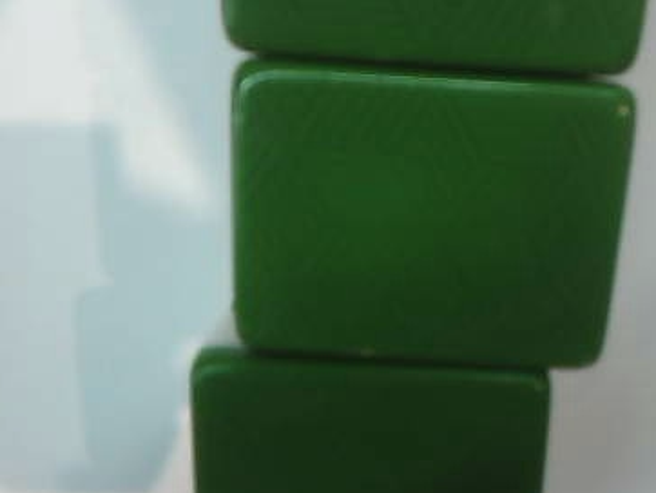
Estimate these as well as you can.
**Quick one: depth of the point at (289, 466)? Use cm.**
From where the picture was taken, the point at (289, 466) is about 10.2 cm away.

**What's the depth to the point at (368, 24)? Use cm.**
The point at (368, 24) appears at a camera distance of 8.8 cm.

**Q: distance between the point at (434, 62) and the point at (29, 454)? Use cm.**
The segment joining the point at (434, 62) and the point at (29, 454) has a length of 11.0 cm.

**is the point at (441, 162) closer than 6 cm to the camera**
no

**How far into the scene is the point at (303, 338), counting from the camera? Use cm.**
The distance between the lens and the point at (303, 338) is 9.7 cm.

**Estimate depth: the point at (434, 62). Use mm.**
The distance from the camera to the point at (434, 62) is 88 mm.

